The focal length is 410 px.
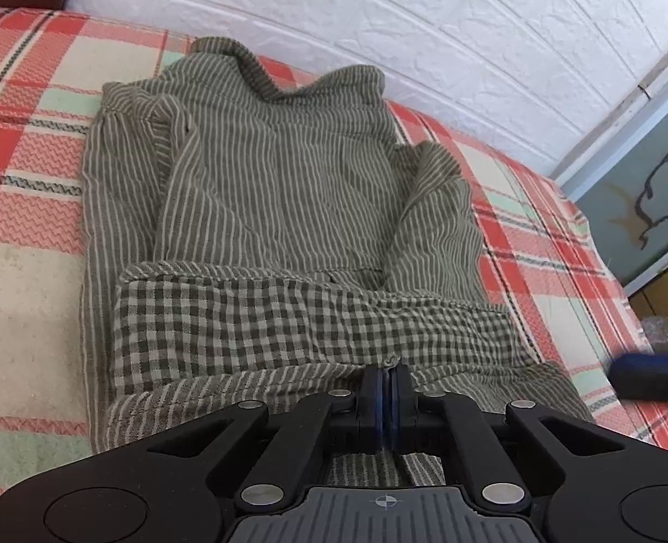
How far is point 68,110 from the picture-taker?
20.4 centimetres

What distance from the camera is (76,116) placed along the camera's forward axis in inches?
8.12

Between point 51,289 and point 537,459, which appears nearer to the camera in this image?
point 537,459

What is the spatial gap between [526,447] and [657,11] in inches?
28.04

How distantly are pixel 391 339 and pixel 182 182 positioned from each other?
12.1cm

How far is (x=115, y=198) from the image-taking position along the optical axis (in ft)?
0.576

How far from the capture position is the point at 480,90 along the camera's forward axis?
1.646 ft

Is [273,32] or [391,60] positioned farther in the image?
[391,60]

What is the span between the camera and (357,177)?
0.284 meters

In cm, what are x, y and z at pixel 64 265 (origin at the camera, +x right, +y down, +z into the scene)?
(-12.4, -0.3, 15.8)

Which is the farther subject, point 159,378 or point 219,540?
point 159,378

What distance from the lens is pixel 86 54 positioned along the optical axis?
23.8cm

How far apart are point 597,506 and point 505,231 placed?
36.8 centimetres

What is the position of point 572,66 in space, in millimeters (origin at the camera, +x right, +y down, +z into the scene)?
(347, -312, 482)

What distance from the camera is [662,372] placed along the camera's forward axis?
12.6 centimetres

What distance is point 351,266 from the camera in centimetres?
23.4

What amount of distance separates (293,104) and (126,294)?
0.684 feet

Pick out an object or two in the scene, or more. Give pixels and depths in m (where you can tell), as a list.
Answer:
- checked lining band (268,322)
- grey-green striped shirt (279,191): 0.241 m
- white brick wall (422,4): 0.383 m
